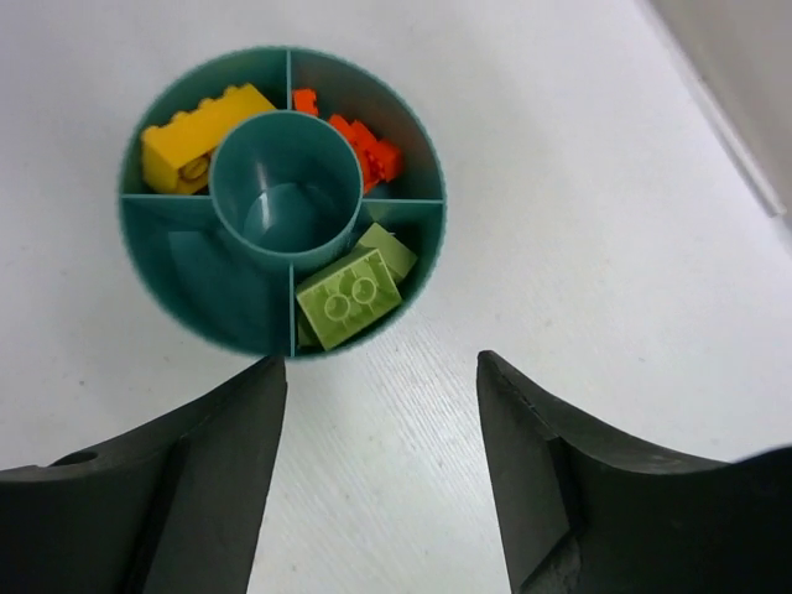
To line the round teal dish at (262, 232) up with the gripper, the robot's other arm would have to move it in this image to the right.
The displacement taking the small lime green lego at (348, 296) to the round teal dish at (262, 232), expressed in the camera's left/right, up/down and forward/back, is 5.5 centimeters to the left, 3.8 centimeters up and 4.6 centimeters forward.
